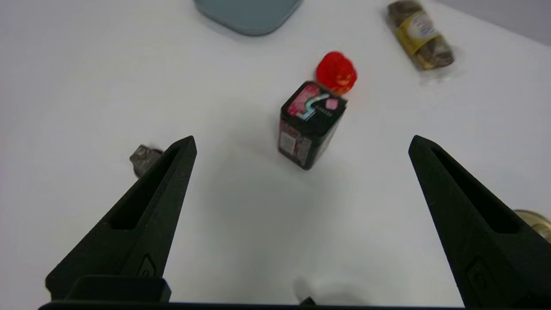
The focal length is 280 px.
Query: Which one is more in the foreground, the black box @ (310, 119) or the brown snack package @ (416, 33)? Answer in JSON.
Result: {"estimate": "black box"}
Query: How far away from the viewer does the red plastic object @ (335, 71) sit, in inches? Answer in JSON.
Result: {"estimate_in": 11.6}
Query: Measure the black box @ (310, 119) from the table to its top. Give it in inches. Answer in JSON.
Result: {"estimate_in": 3.2}
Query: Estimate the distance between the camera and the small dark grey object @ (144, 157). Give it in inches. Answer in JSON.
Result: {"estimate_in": 10.2}
